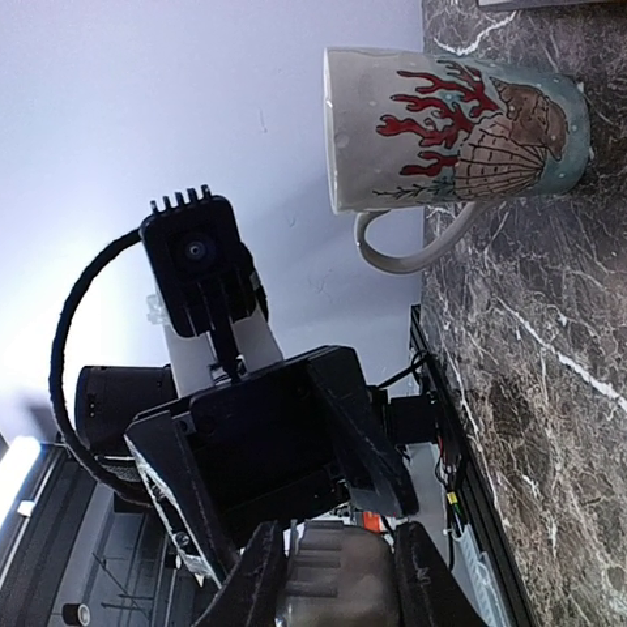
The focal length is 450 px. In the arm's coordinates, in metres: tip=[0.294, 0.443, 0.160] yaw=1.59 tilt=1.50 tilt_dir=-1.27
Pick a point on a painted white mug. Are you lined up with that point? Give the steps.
Painted white mug: pixel (425, 129)
Spot straight below the gripper: (340, 541)
Gap right in the picture ≈ -0.159 m, after correcting for the viewing angle (in raw pixels, the point is right of the landing spot)
Gap up in the picture ≈ 0.038 m
Picture right, in the arm's axes = (cos(yaw), sin(yaw)) = (cos(1.59), sin(1.59)) = (-0.019, 1.000)
Picture up, in the arm's axes = (-sin(yaw), cos(yaw)) = (-1.000, -0.019)
Move = gap right × picture right + gap up × picture up = -0.159 × (-0.019, 1.000) + 0.038 × (-1.000, -0.019) = (-0.035, -0.160) m
Goal = tip + move = (0.294, 0.443) + (-0.035, -0.160) = (0.259, 0.283) m
Distance to move = √((-0.035)² + (-0.160)²) = 0.164 m
Lined up (within 0.02 m)? 0.164 ≥ 0.02, so no
